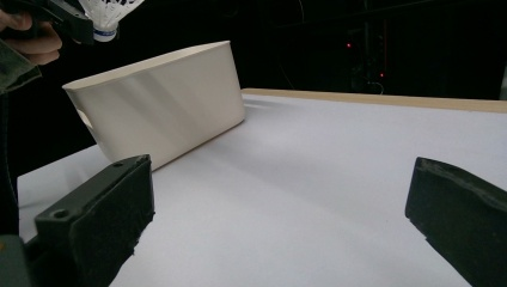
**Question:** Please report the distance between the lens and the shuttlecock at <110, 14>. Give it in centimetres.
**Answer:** 22.5

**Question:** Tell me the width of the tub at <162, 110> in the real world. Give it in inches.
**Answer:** 9.6

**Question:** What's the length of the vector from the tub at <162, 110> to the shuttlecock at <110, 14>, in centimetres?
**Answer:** 17.6

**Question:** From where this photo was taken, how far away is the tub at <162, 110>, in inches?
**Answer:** 15.3

